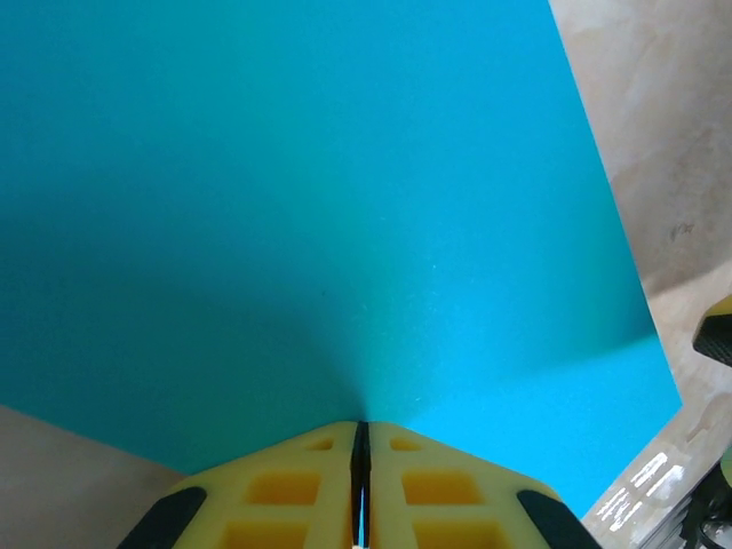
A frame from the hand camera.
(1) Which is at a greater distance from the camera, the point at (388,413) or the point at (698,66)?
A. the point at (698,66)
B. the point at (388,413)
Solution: A
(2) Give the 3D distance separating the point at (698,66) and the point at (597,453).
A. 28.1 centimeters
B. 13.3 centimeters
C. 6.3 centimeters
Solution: B
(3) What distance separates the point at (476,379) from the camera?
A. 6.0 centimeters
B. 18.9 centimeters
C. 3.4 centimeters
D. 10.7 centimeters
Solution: D
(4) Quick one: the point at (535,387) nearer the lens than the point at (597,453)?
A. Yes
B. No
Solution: A
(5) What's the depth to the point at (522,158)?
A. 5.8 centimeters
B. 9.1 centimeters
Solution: B
